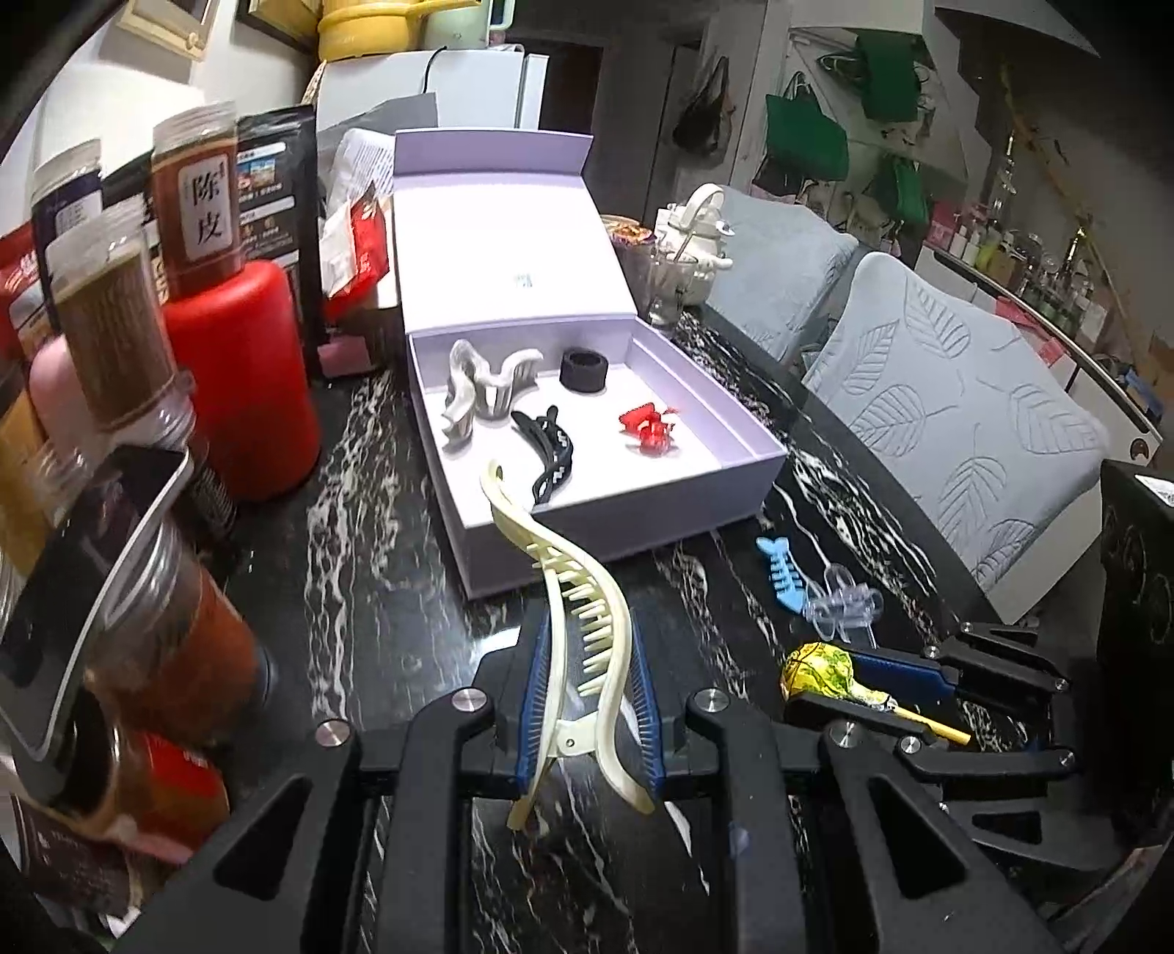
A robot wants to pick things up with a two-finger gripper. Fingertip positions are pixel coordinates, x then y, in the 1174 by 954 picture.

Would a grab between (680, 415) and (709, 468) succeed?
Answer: No

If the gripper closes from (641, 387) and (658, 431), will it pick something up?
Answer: No

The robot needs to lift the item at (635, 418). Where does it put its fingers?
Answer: [[605, 427], [681, 445]]

